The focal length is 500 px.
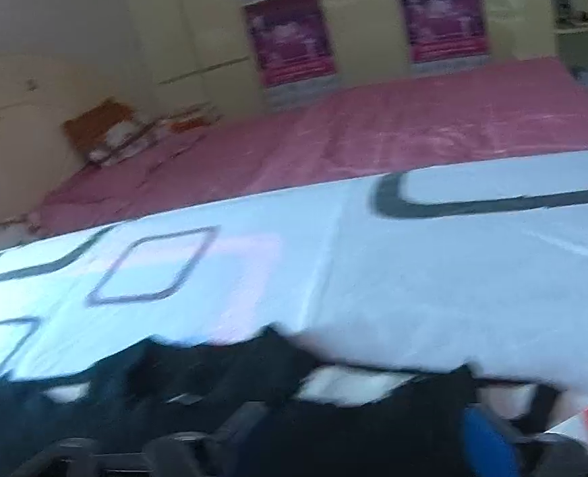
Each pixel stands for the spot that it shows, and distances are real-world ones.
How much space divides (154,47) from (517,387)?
2.56m

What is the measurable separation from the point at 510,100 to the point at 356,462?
129.1 centimetres

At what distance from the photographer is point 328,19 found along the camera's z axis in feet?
7.12

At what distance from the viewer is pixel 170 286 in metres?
0.38

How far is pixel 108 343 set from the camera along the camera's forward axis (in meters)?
0.34

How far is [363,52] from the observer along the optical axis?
2210 mm

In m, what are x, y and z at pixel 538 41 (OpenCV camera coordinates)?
(1.086, -0.949, 2.004)

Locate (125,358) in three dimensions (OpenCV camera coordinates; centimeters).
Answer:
(-10.8, 7.2, 29.7)

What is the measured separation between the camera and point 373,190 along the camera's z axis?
42.1 cm

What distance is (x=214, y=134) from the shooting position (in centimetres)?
195.1

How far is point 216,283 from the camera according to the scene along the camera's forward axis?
36.2 cm

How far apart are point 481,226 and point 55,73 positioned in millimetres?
1901

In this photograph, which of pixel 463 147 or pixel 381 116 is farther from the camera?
pixel 381 116

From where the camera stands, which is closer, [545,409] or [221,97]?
[545,409]

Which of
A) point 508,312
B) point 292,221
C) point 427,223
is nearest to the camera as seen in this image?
point 508,312

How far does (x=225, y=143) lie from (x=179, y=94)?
2.938 feet

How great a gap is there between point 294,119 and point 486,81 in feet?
2.18

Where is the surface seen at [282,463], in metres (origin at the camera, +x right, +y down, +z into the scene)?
(-0.007, 0.094, 0.197)

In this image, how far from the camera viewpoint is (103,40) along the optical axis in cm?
207.8

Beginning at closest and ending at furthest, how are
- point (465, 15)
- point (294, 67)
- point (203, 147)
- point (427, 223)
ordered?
1. point (427, 223)
2. point (203, 147)
3. point (465, 15)
4. point (294, 67)

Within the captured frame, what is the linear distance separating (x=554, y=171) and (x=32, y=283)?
20.23 inches

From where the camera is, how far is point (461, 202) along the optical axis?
0.36m
